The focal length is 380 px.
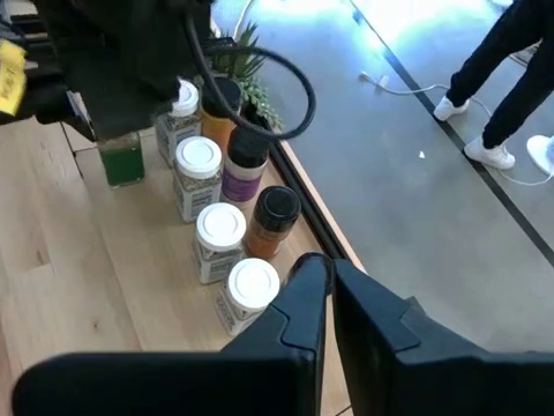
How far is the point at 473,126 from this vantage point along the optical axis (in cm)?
200.6

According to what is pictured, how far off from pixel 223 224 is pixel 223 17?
1951 mm

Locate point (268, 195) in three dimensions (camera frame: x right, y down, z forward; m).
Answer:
(-0.008, -0.012, 0.369)

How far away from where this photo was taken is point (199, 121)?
43.5 centimetres

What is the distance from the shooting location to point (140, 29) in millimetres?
210

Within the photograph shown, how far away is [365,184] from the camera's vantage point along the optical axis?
163.8 centimetres

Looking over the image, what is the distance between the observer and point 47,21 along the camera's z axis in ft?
0.829

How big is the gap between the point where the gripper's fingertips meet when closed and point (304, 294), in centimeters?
3.0

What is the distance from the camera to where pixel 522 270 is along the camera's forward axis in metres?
1.571

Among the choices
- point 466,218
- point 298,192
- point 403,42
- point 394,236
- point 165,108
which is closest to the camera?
point 165,108

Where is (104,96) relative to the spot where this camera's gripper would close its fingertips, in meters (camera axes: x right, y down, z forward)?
(-0.137, -0.097, 0.159)

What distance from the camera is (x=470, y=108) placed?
82.00 inches

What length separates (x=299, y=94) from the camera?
6.062ft

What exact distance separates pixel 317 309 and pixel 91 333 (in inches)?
16.32

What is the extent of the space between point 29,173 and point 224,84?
0.281m

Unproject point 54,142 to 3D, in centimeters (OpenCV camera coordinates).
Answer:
(-30.1, -8.8, 51.9)

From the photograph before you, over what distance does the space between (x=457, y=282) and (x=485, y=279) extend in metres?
0.142

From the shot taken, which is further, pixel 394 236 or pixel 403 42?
pixel 403 42

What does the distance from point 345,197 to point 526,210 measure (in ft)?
3.108

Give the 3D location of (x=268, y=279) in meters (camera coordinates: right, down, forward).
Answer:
(-0.007, 0.061, 0.323)

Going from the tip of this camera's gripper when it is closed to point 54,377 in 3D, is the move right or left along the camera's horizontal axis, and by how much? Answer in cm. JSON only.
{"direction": "left", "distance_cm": 3.7}

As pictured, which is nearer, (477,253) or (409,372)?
(409,372)

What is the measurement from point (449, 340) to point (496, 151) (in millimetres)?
2032

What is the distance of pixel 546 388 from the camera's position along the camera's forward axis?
3.4cm

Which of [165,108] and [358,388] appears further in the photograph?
[165,108]

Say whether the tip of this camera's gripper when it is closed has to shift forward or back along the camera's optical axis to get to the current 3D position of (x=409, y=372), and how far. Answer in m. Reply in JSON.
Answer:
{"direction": "back", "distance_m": 0.057}

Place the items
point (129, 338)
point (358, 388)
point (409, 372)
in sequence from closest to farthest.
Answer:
point (409, 372)
point (358, 388)
point (129, 338)
